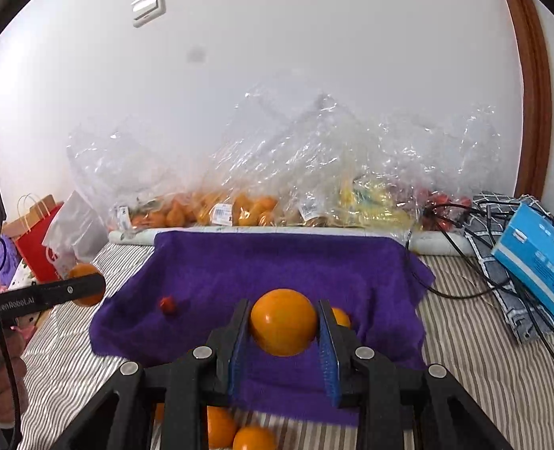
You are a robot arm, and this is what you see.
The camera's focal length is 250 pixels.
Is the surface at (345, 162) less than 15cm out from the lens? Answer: No
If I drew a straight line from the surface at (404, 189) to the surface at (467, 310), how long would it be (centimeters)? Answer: 17.3cm
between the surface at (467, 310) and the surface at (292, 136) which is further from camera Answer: The surface at (292, 136)
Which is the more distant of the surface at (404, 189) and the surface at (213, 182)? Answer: The surface at (213, 182)
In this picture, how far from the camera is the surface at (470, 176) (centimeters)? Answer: 33.2cm
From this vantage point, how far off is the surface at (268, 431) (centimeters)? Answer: 13.5cm
